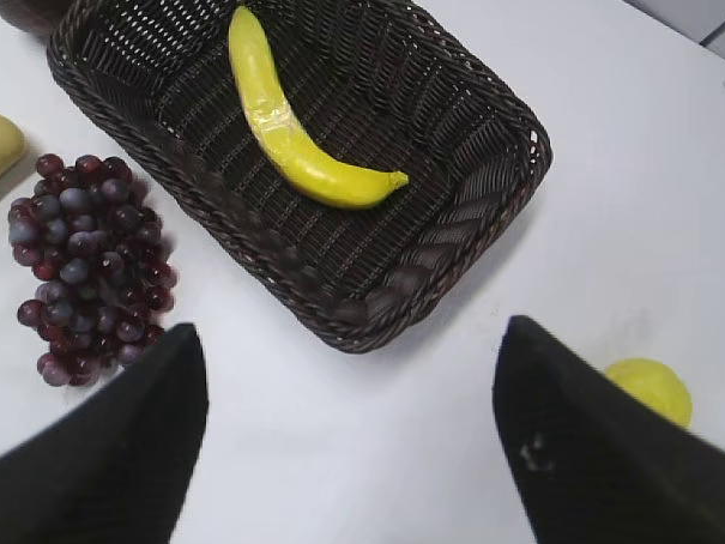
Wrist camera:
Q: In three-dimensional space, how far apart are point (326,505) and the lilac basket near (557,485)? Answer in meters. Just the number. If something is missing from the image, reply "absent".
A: absent
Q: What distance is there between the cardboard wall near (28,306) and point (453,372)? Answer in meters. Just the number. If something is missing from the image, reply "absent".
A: absent
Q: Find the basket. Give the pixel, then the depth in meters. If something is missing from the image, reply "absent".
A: (476,185), 0.393 metres
